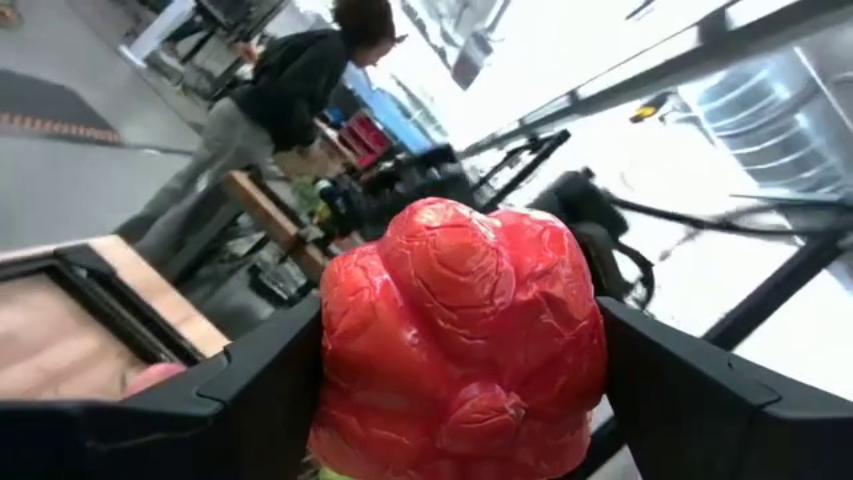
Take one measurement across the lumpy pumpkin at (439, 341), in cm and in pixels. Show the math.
Actual size ~ 6.1 cm
Edges: (323, 332), (606, 354)
Size in the image = sqrt((606 - 323)**2 + (354 - 332)**2) = 284 px
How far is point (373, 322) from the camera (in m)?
0.084
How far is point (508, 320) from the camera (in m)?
0.085
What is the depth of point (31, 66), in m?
2.800
